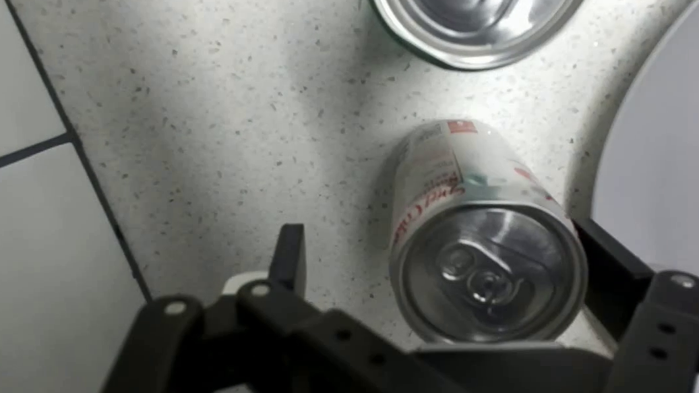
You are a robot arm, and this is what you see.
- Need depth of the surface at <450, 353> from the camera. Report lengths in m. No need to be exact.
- Approximately 0.09 m
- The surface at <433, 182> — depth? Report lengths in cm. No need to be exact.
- Approximately 15 cm
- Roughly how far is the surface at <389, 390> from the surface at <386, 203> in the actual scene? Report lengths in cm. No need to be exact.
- Approximately 17 cm
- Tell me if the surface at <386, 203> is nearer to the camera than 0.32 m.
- Yes
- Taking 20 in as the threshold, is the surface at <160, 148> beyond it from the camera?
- No
